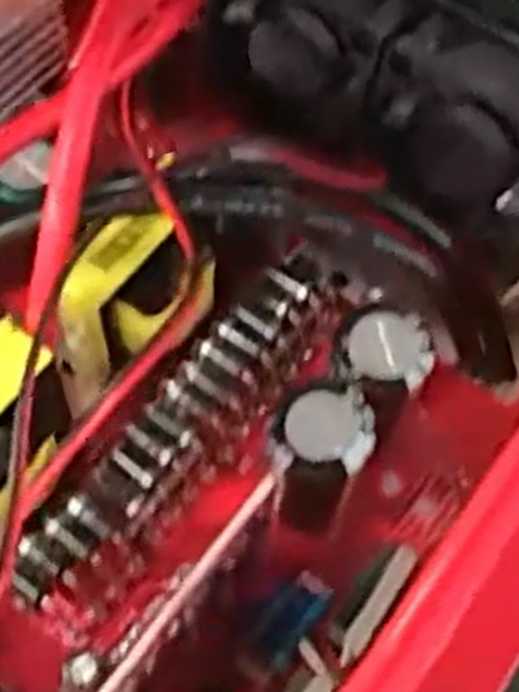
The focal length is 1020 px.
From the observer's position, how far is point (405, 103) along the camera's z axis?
0.659ft

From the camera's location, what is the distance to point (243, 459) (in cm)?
19.5

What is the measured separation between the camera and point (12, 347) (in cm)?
17.0

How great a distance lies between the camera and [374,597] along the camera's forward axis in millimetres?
162

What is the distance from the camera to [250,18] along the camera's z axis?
0.696 ft

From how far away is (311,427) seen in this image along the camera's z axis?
0.542 feet

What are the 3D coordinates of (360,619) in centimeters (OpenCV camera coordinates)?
(1.5, 4.2, 16.0)

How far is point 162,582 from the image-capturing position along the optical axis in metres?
0.185

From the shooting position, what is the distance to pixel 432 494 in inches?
7.58

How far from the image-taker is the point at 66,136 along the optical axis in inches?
6.25

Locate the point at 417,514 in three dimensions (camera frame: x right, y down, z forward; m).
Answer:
(0.029, 0.031, 0.192)
